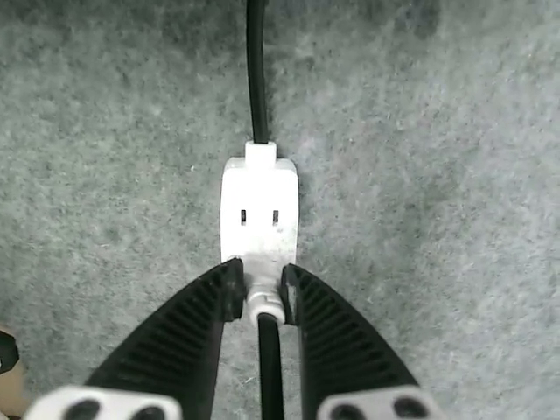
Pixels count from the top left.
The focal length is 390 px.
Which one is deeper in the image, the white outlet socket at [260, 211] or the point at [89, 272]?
The point at [89, 272].

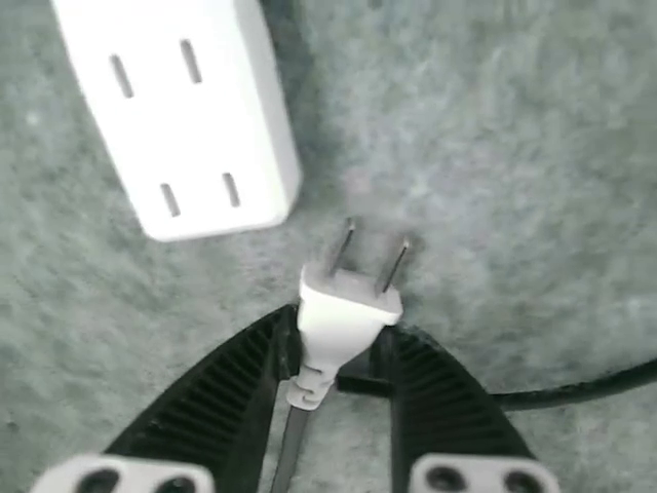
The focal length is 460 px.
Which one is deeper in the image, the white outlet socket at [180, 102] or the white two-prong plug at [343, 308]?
The white two-prong plug.

